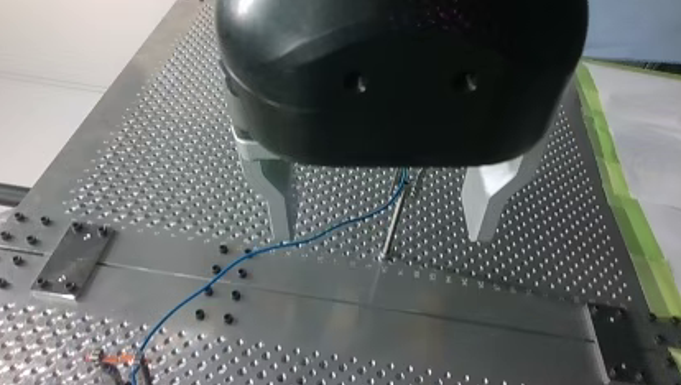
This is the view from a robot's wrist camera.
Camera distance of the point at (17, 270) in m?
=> 0.547 m
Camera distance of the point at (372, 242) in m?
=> 0.638 m
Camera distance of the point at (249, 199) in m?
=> 0.665 m
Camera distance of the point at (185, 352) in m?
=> 0.503 m
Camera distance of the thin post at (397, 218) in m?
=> 0.578 m
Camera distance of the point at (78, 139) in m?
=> 0.707 m
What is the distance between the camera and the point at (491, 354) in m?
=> 0.543 m
